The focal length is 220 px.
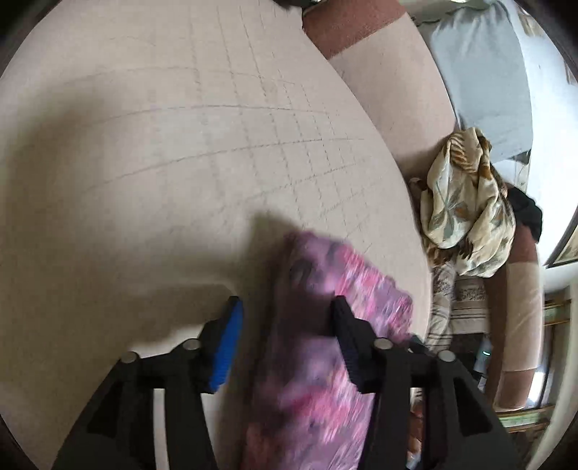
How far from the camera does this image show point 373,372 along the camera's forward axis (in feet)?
0.21

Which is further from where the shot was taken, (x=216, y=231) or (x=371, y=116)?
(x=371, y=116)

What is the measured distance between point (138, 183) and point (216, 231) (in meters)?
0.06

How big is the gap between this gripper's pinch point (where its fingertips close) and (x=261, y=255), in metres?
0.05

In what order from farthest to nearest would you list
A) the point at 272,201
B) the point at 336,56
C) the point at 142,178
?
1. the point at 336,56
2. the point at 272,201
3. the point at 142,178

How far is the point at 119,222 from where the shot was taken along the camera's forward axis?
0.10 m

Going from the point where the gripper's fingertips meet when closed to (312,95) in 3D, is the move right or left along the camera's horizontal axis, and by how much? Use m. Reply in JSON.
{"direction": "right", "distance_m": 0.035}

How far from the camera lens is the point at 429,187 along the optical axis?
0.49 meters

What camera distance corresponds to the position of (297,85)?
0.24 metres

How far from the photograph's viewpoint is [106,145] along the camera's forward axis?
8.8cm

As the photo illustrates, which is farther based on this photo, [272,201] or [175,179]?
[272,201]

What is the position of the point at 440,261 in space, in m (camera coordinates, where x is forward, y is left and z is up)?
(0.619, -0.516, -0.072)

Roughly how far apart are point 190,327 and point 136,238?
0.06 meters

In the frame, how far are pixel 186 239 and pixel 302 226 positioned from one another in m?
0.11

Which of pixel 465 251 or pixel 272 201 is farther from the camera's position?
pixel 465 251

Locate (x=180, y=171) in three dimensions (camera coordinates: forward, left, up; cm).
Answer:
(12.6, 6.8, 4.4)

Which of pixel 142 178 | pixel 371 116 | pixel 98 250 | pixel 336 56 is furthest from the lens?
pixel 371 116

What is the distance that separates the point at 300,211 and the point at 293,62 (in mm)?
230

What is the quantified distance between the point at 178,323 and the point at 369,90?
0.49 metres

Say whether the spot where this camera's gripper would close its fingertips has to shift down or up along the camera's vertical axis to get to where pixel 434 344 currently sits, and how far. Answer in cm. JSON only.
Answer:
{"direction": "down", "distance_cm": 33.5}

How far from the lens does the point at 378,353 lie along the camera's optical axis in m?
0.07

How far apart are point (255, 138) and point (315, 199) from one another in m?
0.09

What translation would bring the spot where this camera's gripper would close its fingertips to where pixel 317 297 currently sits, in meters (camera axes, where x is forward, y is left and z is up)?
(-0.005, -0.018, 0.002)

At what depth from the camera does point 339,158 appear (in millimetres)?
278

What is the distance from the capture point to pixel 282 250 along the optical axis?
0.597ft

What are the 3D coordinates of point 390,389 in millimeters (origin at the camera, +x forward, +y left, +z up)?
(50, -30, -44)

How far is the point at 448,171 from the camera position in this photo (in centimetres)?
46.3
